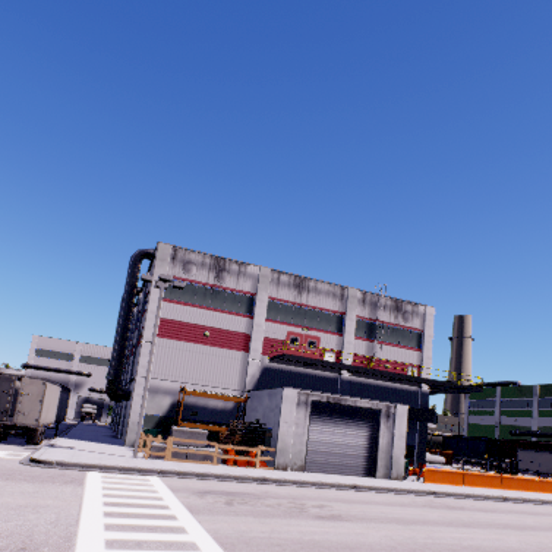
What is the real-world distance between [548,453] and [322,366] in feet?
128

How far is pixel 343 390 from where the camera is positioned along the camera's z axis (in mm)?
37492

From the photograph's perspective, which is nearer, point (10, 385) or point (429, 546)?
point (429, 546)

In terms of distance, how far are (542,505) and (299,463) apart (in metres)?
14.4

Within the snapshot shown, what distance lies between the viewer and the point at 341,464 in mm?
27901

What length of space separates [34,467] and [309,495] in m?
11.3

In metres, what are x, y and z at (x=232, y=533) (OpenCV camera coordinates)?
(-1.06, 6.28, 10.52)

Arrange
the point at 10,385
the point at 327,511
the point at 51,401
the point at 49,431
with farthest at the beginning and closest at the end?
the point at 49,431 > the point at 51,401 > the point at 10,385 > the point at 327,511

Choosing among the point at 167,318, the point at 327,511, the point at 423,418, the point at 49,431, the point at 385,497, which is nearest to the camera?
the point at 327,511

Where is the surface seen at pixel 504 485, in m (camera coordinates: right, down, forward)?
(16.19, 14.93, 31.24)

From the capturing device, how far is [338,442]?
28.2 meters

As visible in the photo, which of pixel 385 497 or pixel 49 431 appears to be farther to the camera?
pixel 49 431

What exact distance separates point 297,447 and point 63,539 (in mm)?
19909

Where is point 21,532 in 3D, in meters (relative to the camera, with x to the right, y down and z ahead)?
(-5.11, 5.15, 8.69)

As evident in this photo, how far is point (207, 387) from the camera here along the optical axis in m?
33.9

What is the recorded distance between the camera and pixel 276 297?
37.8 meters

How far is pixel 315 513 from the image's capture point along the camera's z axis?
14655 millimetres

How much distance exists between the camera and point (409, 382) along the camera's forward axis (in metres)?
39.9

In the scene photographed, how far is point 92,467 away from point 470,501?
63.4 feet

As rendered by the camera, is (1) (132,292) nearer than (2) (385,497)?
No

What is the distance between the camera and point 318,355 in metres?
37.7

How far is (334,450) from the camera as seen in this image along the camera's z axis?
91.9 feet

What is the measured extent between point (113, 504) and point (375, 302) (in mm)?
31838
